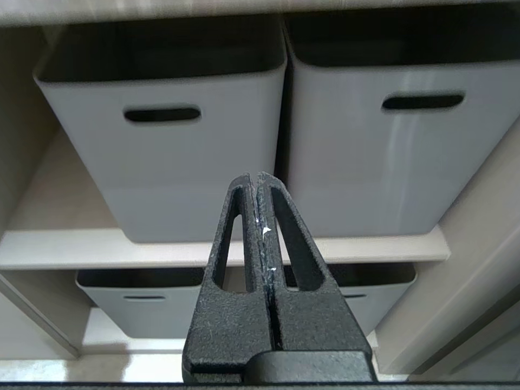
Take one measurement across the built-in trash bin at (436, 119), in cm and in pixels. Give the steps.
Actual span ≈ 22.4 cm
Edges: (291, 123), (516, 117)
Span in pixels = √((516 - 291)² + (123 - 117)²) = 225 px
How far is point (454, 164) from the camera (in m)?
0.405
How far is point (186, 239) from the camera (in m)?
0.539
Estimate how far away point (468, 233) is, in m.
0.483
